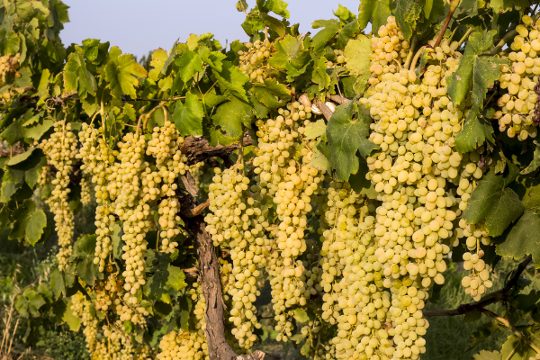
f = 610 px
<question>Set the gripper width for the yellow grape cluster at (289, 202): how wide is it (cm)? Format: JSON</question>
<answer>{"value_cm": 9.4}</answer>
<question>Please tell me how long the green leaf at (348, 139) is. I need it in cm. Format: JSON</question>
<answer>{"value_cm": 11.7}</answer>
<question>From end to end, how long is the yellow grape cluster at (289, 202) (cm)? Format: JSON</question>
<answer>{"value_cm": 38.1}</answer>
